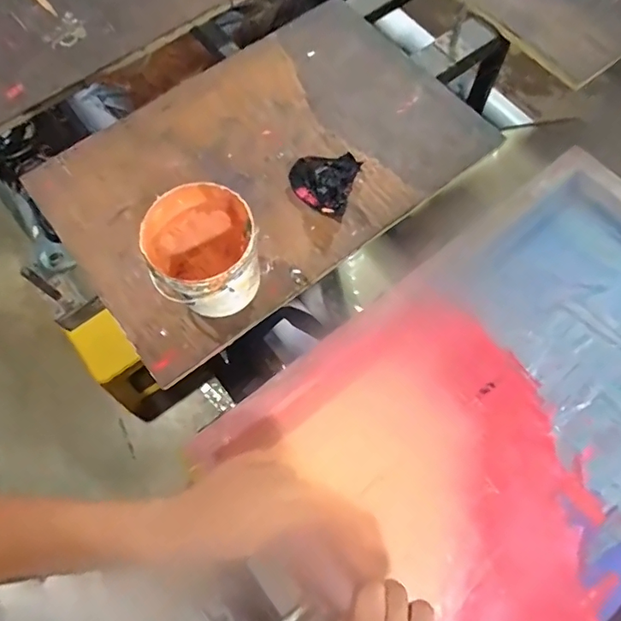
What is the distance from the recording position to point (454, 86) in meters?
1.817

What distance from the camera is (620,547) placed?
0.515m

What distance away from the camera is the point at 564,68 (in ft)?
2.611

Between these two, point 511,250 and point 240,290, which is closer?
point 240,290

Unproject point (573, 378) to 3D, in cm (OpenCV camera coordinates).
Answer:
(31.6, 8.2, 58.4)

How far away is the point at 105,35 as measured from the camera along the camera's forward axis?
84.2 cm

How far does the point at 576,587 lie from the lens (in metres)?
0.495

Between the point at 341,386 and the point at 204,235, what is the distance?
26.1 cm

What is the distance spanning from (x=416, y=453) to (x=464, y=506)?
0.073m

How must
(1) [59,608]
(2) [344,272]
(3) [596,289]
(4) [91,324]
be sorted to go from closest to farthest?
(1) [59,608] < (3) [596,289] < (2) [344,272] < (4) [91,324]

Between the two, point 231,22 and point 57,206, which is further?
point 231,22

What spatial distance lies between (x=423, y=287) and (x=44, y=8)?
86.1 cm

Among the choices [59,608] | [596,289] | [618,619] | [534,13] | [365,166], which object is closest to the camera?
[59,608]

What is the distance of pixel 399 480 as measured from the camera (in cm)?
54.8

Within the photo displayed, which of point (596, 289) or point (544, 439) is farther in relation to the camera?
point (596, 289)

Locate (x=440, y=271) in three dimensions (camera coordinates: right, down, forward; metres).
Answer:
(0.167, -0.050, 0.626)

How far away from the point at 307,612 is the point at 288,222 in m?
0.461

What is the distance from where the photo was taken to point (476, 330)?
2.012 ft

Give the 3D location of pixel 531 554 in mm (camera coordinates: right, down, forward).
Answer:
(231, 255, 507)

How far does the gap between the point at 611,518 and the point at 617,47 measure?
0.724m

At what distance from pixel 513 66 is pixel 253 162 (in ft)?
5.817

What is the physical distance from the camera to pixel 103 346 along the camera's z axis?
1.349 metres

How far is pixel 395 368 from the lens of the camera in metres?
0.594
